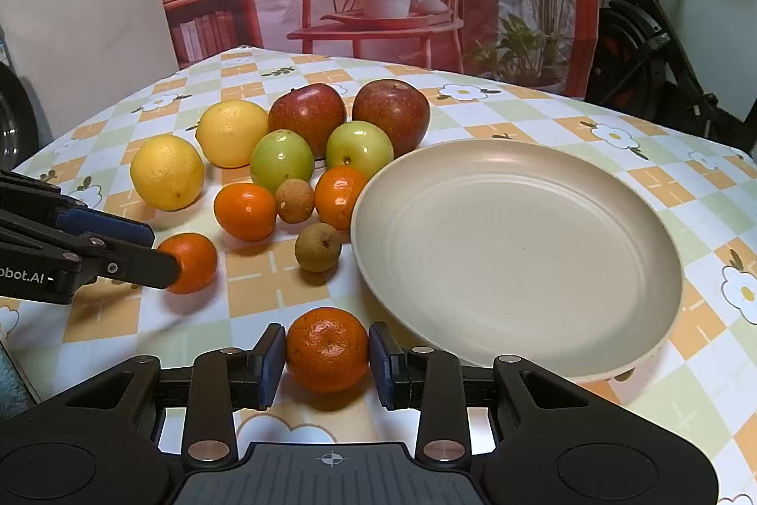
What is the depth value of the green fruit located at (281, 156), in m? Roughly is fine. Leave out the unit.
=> 0.26
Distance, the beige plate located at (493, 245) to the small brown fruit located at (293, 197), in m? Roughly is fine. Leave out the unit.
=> 0.13
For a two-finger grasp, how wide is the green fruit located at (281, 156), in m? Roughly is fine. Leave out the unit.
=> 0.04
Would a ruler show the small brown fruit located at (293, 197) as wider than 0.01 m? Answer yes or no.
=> Yes
